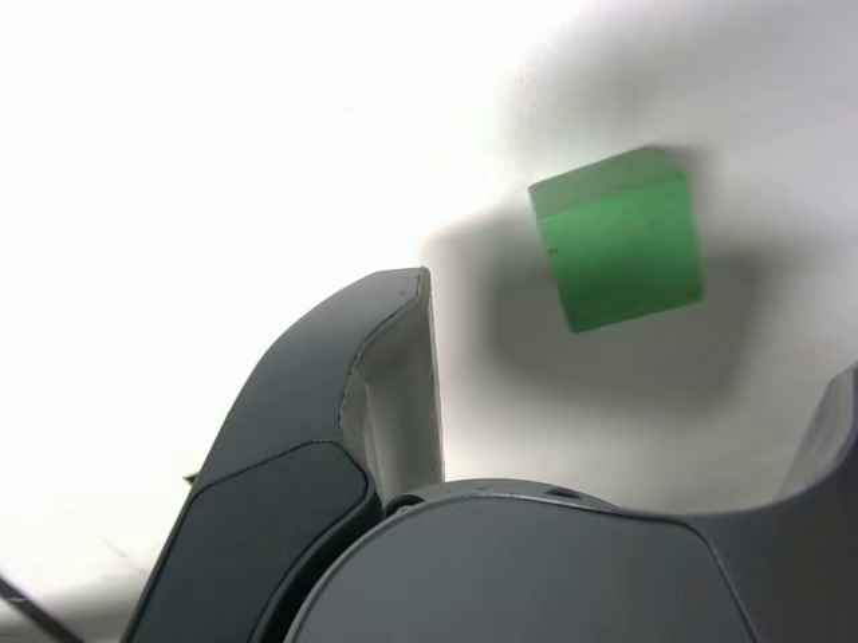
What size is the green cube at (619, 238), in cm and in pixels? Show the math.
True size ~ 4.0 cm
Endpoints: (548, 258), (693, 218)
Size in the image = sqrt((693 - 548)**2 + (258 - 218)**2) = 150 px
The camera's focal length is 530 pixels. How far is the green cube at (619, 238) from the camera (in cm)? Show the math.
Depth = focal length * true size / size in the image = 530 * 4.0 / 150 = 14.1 cm
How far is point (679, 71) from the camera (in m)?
0.160
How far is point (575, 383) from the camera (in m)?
0.217
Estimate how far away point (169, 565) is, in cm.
6.2
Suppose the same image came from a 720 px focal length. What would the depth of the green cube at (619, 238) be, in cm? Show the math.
Depth = focal length * true size / size in the image = 720 * 4.0 / 150 = 19.2 cm
